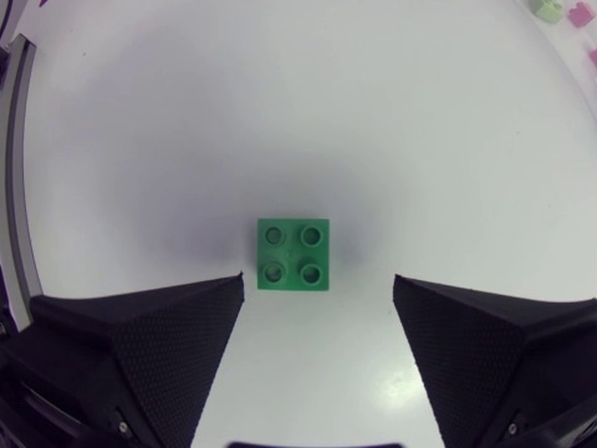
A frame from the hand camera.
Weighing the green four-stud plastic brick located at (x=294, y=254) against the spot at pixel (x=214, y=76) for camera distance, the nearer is the green four-stud plastic brick located at (x=294, y=254).
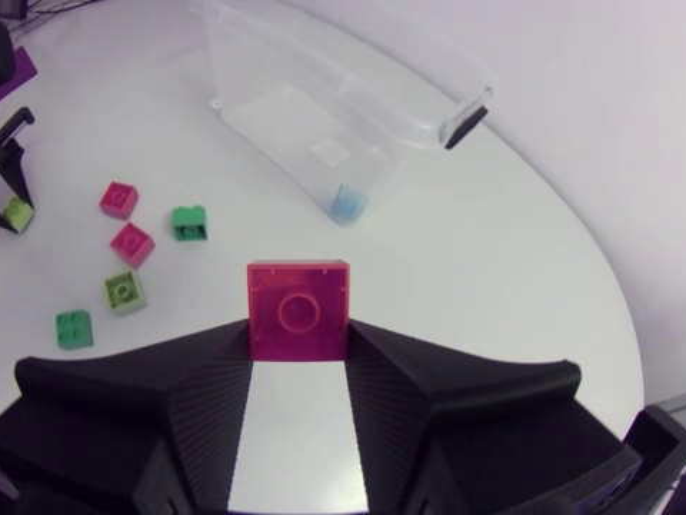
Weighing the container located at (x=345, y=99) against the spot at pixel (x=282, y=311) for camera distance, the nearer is the spot at pixel (x=282, y=311).
